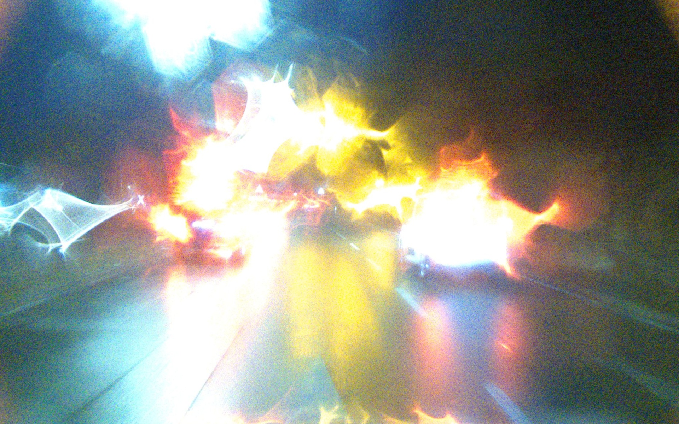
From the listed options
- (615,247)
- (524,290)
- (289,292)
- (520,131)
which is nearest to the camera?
(289,292)

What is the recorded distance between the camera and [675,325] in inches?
299

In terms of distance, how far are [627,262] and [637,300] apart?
2.17 metres

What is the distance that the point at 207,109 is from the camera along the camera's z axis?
95.0ft

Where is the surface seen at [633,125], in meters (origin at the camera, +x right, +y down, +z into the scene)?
(9.34, -2.56, 18.50)

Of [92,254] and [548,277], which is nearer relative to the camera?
[548,277]

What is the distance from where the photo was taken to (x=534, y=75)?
21.4m

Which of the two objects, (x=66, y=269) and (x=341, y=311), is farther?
(x=66, y=269)

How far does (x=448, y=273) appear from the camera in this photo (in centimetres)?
1094

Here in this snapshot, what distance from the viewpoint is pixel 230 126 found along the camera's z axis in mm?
29335

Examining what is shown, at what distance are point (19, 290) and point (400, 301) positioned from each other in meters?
6.31

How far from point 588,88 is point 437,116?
48.5 ft

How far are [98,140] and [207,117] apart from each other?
21.8 metres

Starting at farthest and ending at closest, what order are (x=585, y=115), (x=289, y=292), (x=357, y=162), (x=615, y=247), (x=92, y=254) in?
(x=357, y=162) > (x=585, y=115) > (x=92, y=254) > (x=615, y=247) > (x=289, y=292)

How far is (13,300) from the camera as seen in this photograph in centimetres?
861

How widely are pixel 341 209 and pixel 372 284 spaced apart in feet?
218

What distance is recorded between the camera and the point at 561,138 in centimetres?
2329

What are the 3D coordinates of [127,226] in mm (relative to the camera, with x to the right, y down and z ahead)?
(-18210, 1405, 47884)

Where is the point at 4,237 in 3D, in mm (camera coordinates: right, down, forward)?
(-14388, 1168, 24081)

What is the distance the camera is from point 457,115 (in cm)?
3729

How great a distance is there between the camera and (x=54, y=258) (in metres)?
12.9

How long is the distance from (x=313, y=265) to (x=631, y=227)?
754cm

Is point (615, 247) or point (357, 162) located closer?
point (615, 247)
